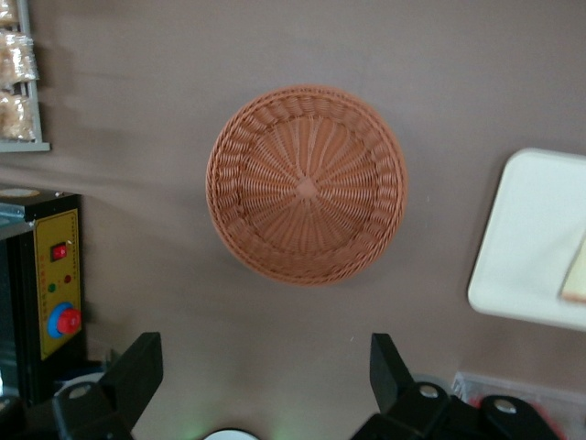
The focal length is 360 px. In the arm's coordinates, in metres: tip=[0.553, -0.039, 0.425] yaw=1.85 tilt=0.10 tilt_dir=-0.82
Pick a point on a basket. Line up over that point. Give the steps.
Basket: pixel (307, 183)
Spot straight below the gripper: (308, 203)
Offset right in the image: about -0.002 m
Offset up in the image: about 0.031 m
Image right, in the arm's axes = (cos(yaw), sin(yaw)) = (cos(1.85), sin(1.85)) = (-0.276, 0.961)
Image up, in the arm's axes = (-sin(yaw), cos(yaw)) = (-0.961, -0.276)
Move = offset right * image right + offset up * image up = -0.002 * (-0.276, 0.961) + 0.031 * (-0.961, -0.276) = (-0.029, -0.010) m
Target = tip + move = (0.553, -0.039) + (-0.029, -0.010) = (0.524, -0.049) m
Length of the move = sqrt((-0.029)^2 + (-0.010)^2) = 0.031 m
Lined up already (within 0.02 m)? 0.031 >= 0.02, so no
